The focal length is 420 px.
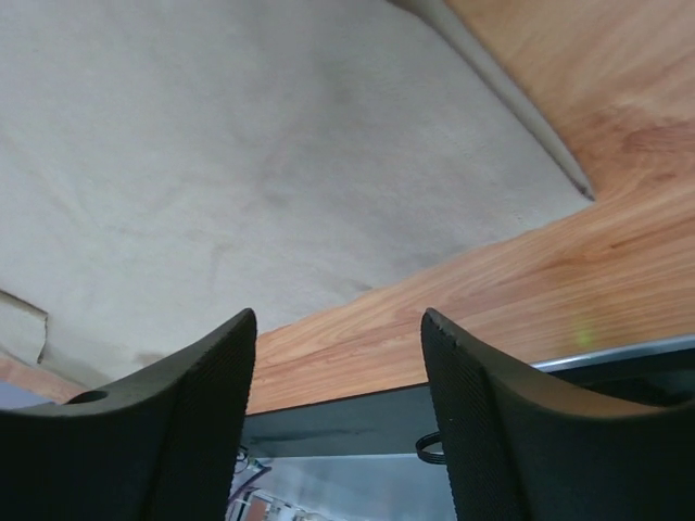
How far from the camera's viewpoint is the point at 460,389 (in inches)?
3.89

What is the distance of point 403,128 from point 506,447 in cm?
10.8

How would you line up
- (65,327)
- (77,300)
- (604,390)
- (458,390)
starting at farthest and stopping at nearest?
(65,327), (77,300), (604,390), (458,390)

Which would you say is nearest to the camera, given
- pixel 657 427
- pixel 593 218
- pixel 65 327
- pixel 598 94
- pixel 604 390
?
pixel 657 427

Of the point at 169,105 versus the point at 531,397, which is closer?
the point at 531,397

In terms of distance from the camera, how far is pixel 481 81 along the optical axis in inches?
5.02

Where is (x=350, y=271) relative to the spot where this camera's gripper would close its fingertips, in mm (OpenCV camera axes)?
(5, -13, 72)

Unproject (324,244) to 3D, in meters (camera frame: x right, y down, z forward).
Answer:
(-0.009, -0.007, 0.209)

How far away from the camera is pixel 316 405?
404 millimetres

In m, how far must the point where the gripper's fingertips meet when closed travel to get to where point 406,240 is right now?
0.059

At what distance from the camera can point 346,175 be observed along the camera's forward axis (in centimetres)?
17.0

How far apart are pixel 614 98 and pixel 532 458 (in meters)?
0.110

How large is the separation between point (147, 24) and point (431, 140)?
10.4cm

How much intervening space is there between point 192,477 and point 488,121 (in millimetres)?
129

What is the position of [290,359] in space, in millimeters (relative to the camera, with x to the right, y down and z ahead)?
(-41, 81, 335)

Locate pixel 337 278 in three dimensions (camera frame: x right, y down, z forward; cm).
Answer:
(-0.3, 1.1, 22.9)

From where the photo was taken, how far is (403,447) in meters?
0.441

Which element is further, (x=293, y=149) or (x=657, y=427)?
(x=293, y=149)

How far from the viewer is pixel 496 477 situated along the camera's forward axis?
0.251 feet

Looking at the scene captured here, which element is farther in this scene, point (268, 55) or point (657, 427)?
point (268, 55)

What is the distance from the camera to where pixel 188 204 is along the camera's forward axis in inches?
8.26

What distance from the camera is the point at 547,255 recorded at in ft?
0.581

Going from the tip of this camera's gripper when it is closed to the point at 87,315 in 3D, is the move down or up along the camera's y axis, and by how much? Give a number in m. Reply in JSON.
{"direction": "down", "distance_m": 0.030}

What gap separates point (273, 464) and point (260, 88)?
0.680 metres

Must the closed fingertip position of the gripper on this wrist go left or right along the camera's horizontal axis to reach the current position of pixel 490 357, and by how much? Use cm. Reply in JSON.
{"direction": "right", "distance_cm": 3.5}

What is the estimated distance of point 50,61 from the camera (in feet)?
0.526

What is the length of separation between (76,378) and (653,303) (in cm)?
65.6
